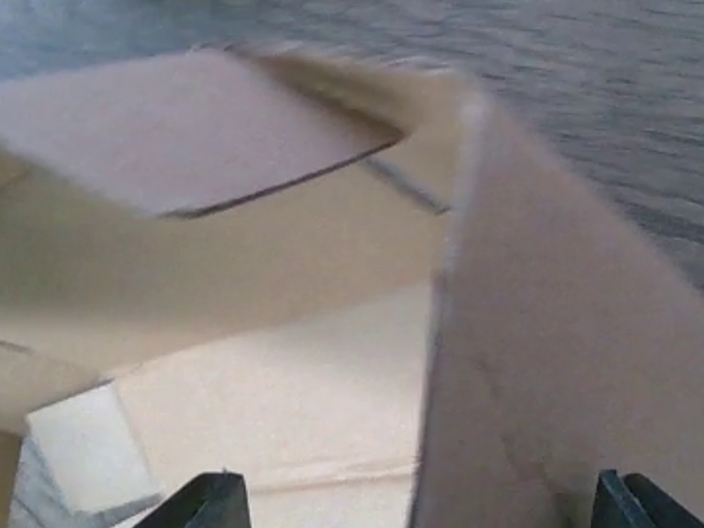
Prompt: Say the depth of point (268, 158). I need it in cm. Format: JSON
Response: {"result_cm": 9.6}

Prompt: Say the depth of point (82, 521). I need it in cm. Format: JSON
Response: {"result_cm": 32.1}

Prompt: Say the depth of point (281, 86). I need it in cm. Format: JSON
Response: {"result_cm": 11.2}

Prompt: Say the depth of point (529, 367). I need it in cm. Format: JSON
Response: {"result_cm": 10.0}

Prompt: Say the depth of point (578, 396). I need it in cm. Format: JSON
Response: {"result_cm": 10.9}

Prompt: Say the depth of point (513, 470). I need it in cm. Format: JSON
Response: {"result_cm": 9.6}

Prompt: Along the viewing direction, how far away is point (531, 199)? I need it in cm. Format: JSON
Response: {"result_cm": 10.2}

